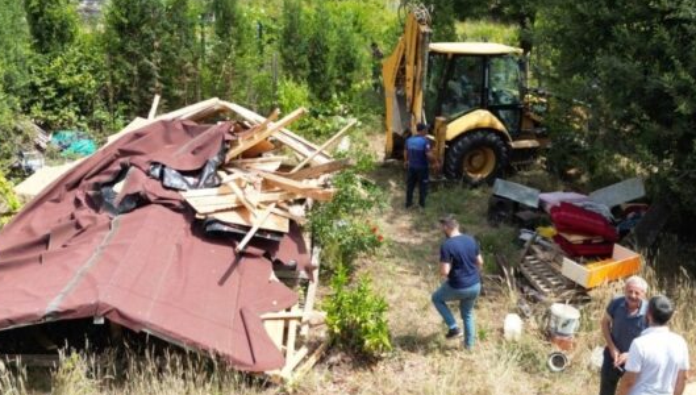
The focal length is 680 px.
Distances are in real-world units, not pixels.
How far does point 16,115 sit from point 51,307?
7120 millimetres

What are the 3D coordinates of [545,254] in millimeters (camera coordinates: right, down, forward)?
(2333, 676, 7946)

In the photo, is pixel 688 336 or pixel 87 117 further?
pixel 87 117

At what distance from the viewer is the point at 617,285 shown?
726 centimetres

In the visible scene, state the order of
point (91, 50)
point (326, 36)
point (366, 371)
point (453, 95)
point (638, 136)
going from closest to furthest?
point (366, 371)
point (638, 136)
point (453, 95)
point (91, 50)
point (326, 36)

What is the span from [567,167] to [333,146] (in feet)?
12.9

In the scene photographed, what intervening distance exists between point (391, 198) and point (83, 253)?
5.52m

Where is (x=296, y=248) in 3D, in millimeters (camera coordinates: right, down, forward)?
(-586, 581, 7780)

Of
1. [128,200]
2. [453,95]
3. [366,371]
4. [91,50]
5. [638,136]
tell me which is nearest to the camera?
[366,371]

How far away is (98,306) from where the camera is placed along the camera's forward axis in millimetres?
5490

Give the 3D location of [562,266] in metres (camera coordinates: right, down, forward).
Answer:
(2.40, 0.77, 7.52)

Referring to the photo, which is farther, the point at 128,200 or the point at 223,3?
the point at 223,3

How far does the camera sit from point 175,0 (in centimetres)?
1324

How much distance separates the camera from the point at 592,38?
9.44 m

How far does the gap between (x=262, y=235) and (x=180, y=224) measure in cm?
86

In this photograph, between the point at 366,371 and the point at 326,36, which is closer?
the point at 366,371

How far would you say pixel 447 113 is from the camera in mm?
10972

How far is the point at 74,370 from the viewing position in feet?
17.8

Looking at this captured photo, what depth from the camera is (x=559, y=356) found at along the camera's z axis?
619 centimetres

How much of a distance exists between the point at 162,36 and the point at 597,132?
8.24 meters

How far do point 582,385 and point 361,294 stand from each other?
2.14 m

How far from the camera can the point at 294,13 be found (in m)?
15.5

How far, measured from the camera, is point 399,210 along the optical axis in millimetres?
10396
